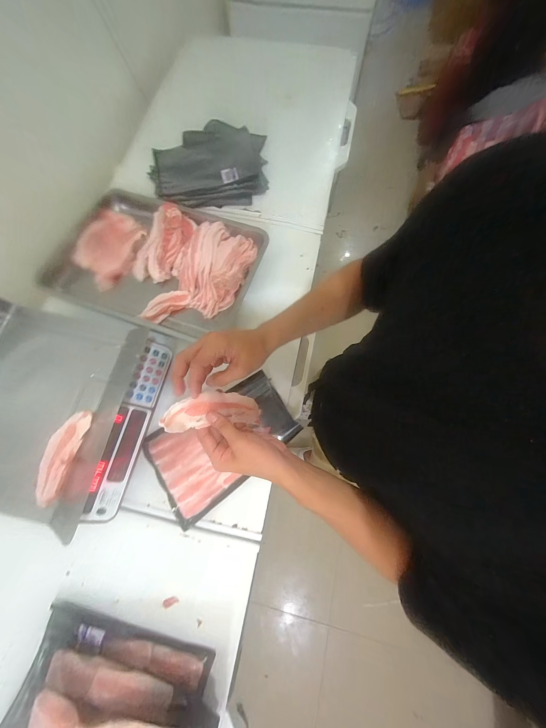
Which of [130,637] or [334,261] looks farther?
[334,261]

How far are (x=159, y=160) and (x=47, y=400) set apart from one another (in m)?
0.722

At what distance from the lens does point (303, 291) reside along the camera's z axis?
0.658 meters

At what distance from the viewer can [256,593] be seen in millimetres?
1329

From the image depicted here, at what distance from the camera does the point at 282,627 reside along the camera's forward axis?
133.2 centimetres

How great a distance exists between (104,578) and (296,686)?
1529 millimetres

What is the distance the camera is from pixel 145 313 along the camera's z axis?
1.943 feet

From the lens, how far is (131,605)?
459mm

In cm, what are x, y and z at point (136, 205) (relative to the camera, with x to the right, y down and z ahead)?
(-36.8, -42.7, 68.6)

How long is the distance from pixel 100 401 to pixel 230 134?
81.7cm

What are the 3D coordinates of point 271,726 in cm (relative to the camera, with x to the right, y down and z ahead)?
(-0.5, 173.4, 121.6)

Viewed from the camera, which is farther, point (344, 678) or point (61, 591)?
point (344, 678)

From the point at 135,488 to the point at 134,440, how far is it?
0.323 ft

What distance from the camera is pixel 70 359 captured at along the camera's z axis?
48.5 cm

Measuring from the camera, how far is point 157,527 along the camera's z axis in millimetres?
491

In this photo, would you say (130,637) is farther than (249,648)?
No

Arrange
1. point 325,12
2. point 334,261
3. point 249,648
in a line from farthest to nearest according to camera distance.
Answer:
point 334,261 > point 249,648 > point 325,12

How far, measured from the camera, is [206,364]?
0.340m

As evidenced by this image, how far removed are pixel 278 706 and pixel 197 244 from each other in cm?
207.7

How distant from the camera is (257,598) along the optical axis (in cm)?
131.7

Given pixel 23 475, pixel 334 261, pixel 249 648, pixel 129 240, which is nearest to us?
pixel 23 475

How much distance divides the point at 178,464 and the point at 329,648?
1.611m

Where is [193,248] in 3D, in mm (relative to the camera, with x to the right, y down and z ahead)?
(-193, -282, 621)
